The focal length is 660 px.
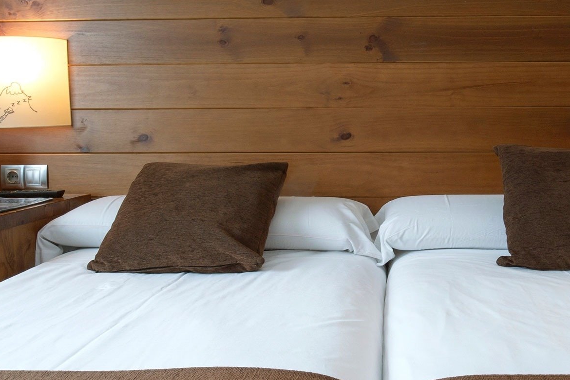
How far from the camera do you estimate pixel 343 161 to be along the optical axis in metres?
2.25

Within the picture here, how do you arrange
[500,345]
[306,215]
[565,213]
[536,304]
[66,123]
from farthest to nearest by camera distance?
[66,123] → [306,215] → [565,213] → [536,304] → [500,345]

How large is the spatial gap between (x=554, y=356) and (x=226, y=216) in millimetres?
994

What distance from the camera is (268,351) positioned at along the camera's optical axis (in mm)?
1176

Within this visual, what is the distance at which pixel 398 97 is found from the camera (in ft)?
7.20

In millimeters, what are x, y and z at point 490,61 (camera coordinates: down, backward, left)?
(-434, -2124, -692)

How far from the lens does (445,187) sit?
220 cm

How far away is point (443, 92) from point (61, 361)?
146 cm

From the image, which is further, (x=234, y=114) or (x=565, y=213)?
(x=234, y=114)

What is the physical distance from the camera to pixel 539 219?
1680 mm

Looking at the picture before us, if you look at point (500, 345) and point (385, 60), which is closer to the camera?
point (500, 345)

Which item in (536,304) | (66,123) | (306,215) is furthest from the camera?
(66,123)

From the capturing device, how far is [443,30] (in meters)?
2.14

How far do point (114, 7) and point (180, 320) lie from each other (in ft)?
4.44

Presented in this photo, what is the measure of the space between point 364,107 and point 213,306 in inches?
39.6

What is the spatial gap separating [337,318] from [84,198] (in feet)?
4.31

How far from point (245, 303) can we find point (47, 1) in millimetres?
1463

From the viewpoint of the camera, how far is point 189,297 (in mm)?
1552

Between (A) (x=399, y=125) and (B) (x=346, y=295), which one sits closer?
(B) (x=346, y=295)

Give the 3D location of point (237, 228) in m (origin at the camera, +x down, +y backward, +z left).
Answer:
(0.10, -1.81, 0.12)

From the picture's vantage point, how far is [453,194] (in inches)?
83.6

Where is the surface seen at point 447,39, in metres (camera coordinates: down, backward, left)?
(-0.51, -2.14, -0.55)

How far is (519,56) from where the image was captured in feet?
6.91
